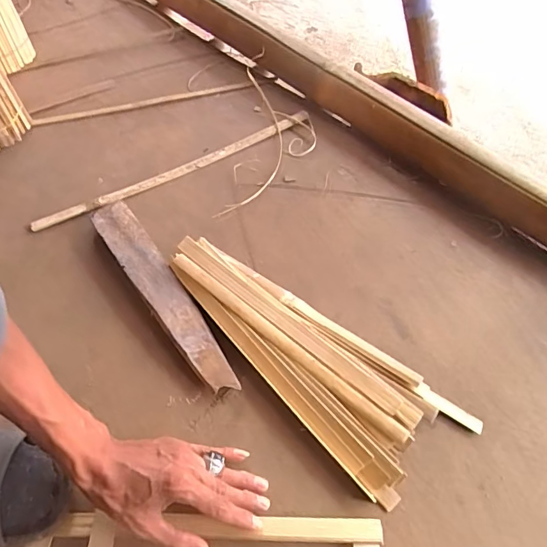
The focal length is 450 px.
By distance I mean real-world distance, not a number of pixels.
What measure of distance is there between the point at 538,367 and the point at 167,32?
91.2 cm

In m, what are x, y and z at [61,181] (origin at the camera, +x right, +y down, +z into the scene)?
(-0.343, -0.150, 0.736)

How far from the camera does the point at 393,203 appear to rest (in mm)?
693

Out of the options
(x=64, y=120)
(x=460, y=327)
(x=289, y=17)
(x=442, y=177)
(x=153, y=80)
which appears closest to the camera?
(x=460, y=327)

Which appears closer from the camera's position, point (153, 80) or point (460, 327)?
point (460, 327)

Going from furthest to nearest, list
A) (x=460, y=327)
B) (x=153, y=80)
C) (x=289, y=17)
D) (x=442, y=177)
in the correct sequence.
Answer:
(x=289, y=17) → (x=153, y=80) → (x=442, y=177) → (x=460, y=327)

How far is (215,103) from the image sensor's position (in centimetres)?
84.8

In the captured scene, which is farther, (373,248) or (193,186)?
(193,186)

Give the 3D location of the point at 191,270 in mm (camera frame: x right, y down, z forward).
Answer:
(-106, -4, 587)

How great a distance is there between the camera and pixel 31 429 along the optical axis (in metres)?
0.382

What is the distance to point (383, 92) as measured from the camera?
0.755m

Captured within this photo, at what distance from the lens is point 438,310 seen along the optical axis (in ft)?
1.951

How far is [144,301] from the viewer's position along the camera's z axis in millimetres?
575

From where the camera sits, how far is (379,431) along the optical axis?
488mm

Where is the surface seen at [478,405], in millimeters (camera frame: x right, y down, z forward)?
(238, 153, 527)

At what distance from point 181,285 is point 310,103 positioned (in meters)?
0.460

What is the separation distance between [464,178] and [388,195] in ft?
0.364

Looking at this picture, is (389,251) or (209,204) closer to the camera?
(389,251)

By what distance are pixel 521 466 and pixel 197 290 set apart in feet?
1.369

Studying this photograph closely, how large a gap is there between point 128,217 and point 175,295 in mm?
156

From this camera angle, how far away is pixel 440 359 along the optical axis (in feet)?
1.828

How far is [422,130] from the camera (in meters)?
0.703

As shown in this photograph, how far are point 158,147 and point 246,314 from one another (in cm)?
38.7
